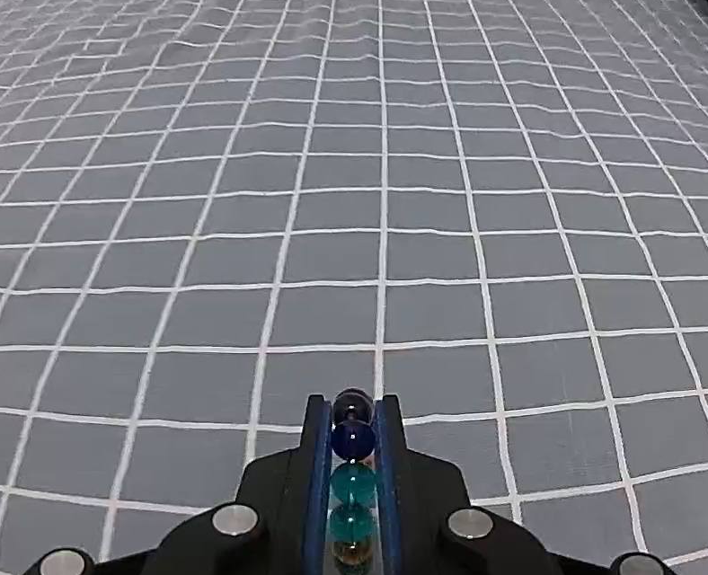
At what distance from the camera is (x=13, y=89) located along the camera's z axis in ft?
1.375

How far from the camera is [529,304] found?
252mm

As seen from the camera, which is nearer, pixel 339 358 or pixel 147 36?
pixel 339 358

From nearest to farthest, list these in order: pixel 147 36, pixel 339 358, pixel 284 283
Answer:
pixel 339 358 → pixel 284 283 → pixel 147 36

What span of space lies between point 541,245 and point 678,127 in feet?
0.721

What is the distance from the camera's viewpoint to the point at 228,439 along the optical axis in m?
0.205

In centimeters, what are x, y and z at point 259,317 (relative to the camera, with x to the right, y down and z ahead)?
(-4.2, 1.4, 24.6)

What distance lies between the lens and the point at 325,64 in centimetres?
42.7

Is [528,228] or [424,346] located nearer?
[424,346]

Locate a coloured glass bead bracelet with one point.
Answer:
(352, 485)

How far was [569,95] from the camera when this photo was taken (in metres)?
0.403

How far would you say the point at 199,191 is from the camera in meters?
0.310

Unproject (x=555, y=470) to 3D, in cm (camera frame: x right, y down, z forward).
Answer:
(7.8, 7.1, 19.5)

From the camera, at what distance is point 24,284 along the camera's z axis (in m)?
0.258

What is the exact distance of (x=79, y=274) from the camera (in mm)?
264

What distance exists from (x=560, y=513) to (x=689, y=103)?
40.3cm

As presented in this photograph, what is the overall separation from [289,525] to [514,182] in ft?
0.934

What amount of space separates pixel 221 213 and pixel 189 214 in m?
0.019
